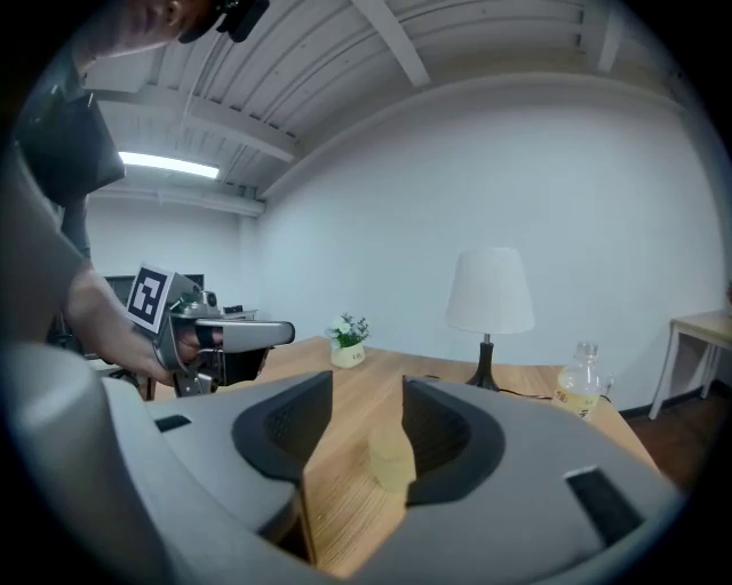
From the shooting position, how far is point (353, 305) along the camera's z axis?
134.0 cm

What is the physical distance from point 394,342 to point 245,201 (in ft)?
8.387

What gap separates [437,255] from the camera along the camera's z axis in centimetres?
95.8

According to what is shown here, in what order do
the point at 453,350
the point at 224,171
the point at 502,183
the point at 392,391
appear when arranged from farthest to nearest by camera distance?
the point at 224,171
the point at 453,350
the point at 502,183
the point at 392,391

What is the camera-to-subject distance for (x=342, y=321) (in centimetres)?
51.9

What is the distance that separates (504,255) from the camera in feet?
0.808

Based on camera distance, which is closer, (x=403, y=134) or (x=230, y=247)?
(x=403, y=134)

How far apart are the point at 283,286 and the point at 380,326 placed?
51.92 inches

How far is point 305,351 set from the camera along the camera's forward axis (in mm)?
669

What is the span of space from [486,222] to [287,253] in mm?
1836

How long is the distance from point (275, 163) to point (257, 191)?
1.968ft

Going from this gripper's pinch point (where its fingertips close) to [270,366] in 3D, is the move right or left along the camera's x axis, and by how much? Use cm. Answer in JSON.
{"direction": "left", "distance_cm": 32.1}

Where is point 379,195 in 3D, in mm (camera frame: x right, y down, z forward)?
(96, -641, 1132)

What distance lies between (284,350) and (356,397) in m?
0.448

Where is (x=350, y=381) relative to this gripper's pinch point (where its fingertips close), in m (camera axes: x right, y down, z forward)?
(-0.034, 0.209, 0.341)

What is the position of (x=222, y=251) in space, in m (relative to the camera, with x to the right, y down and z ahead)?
(-2.246, -0.555, 2.244)

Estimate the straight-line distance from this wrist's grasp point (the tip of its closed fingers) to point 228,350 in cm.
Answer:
11.7

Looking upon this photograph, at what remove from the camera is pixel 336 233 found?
1382mm

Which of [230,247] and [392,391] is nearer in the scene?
[392,391]

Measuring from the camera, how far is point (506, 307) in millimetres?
237

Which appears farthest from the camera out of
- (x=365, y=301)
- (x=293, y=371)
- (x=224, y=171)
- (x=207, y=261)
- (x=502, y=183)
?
(x=207, y=261)

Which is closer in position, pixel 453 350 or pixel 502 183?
pixel 502 183

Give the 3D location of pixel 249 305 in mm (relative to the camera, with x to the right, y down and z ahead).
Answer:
(-1781, 286, 2380)

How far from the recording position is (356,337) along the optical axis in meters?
0.542

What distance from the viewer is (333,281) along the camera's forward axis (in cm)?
144.3

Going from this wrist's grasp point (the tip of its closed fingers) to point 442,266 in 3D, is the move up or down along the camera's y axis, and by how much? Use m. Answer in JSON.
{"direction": "up", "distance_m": 0.171}

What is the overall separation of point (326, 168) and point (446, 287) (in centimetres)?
145.3
